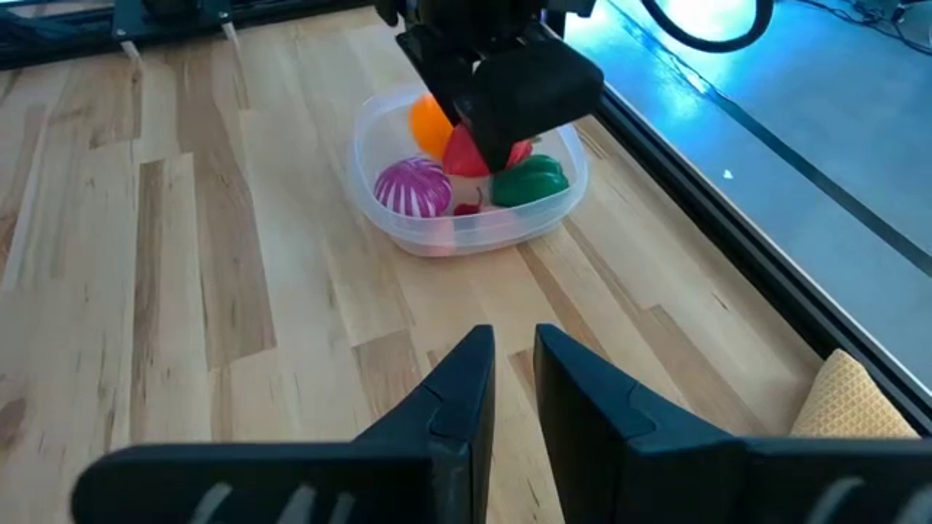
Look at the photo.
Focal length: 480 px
How long is the green pepper physically?
55 mm.
Let me check the distance from the red fruit near (463,162) to the orange toy fruit near (431,130).
48 mm.
Compared to 20 mm, is the green pepper wider? Yes or no?
Yes.
